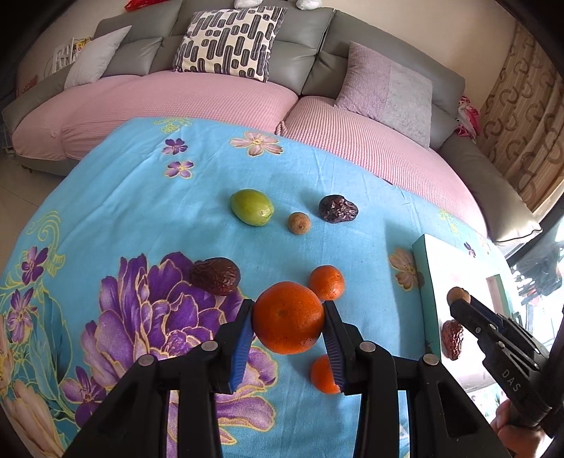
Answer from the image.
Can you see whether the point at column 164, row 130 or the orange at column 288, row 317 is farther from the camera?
The point at column 164, row 130 is more distant.
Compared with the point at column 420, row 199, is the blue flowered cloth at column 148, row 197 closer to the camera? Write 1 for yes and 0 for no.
1
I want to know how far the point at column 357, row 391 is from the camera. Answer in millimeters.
Depth: 62 millimeters.
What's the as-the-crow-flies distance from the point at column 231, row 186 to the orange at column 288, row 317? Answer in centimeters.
Around 20.9 centimeters.
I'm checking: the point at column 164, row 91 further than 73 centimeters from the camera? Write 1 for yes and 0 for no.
0
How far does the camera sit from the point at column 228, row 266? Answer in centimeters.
Its depth is about 17.2 centimeters.
